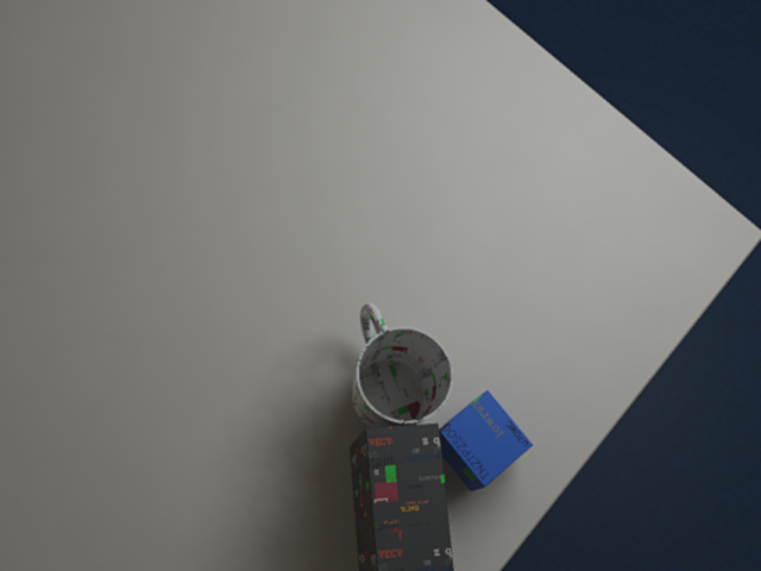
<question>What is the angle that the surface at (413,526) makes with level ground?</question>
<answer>0 deg.</answer>
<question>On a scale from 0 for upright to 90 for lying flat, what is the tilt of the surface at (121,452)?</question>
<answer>90 deg.</answer>
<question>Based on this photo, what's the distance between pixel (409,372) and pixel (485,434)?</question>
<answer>0.094 m.</answer>
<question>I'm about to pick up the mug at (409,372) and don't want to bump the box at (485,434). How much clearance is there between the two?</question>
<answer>0.015 m.</answer>
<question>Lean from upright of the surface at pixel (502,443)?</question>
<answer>90 deg.</answer>
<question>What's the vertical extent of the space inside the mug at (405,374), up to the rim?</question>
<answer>0.094 m.</answer>
